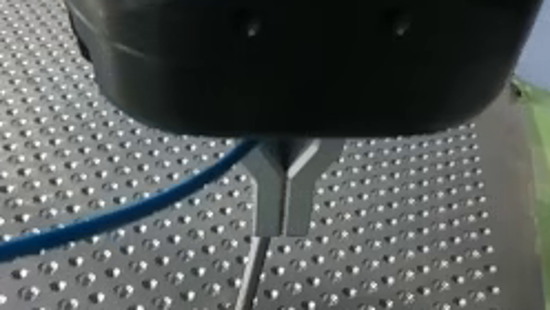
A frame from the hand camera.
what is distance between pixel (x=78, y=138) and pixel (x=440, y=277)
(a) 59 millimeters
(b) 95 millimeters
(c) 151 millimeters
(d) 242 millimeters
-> (d)
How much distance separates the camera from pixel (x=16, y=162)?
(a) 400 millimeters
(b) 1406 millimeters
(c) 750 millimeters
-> (a)
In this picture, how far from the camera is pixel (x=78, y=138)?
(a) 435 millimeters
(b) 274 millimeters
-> (a)
